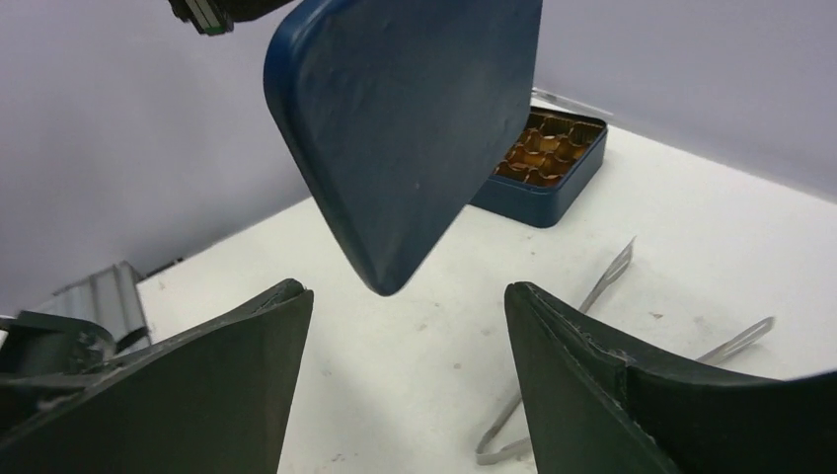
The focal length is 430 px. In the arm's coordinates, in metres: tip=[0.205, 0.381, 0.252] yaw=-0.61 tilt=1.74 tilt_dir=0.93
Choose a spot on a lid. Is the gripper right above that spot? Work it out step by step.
Lid: pixel (399, 76)
Where the gripper would land: below the picture
Gap right in the picture ≈ 0.004 m
Gap up in the picture ≈ 0.070 m
Picture right, in the arm's axes = (cos(yaw), sin(yaw)) = (cos(-0.61), sin(-0.61)) = (0.820, -0.573)
Picture up, in the arm's axes = (-sin(yaw), cos(yaw)) = (0.573, 0.820)
Move = gap right × picture right + gap up × picture up = 0.004 × (0.820, -0.573) + 0.070 × (0.573, 0.820) = (0.043, 0.055) m
Goal = tip + move = (0.205, 0.381) + (0.043, 0.055) = (0.248, 0.436) m
Length of the move = √(0.043² + 0.055²) = 0.070 m
Lined up (within 0.02 m)? 0.070 ≥ 0.02, so no
